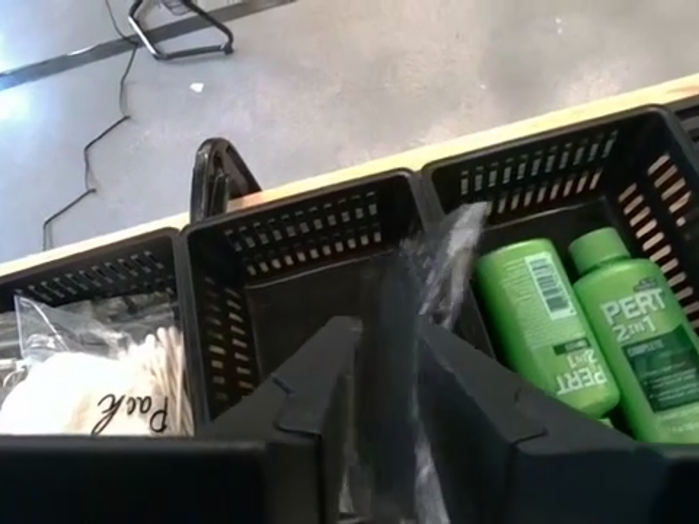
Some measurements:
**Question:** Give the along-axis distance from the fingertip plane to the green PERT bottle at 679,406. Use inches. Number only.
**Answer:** 2.3

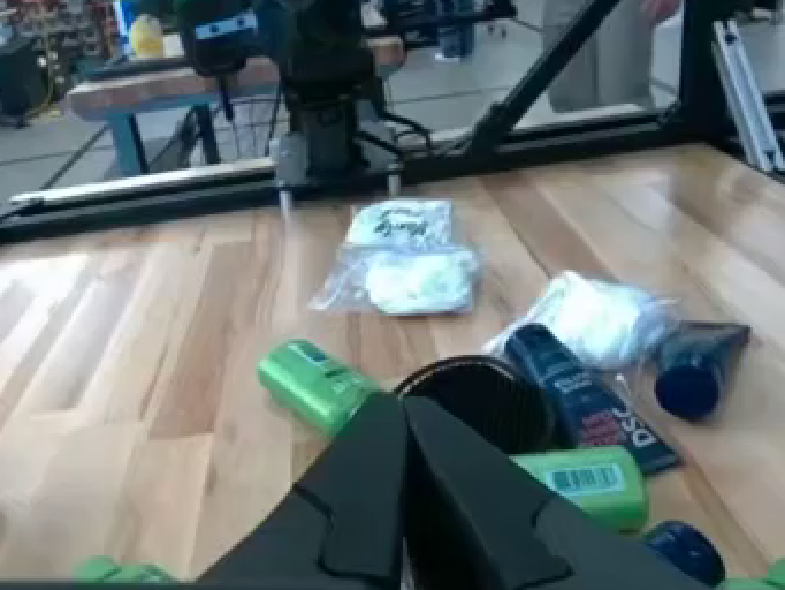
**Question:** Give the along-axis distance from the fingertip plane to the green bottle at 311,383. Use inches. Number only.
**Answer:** 10.4

